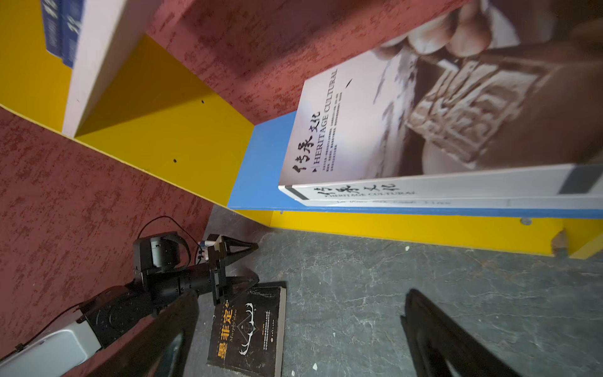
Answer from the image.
- How much reach is still needed along the approach axis to get level with the navy book at [51, 22]? Tell me briefly.
- Roughly 87mm.
- What vertical jog, in the gripper frame, puts the fingertips in line with the navy book at [51, 22]? Tell me briefly.
- Move 112mm up.
- Left/right offset of the navy book at [51, 22] with respect to the end effector? Tell me briefly.
- 147mm to the left or so.
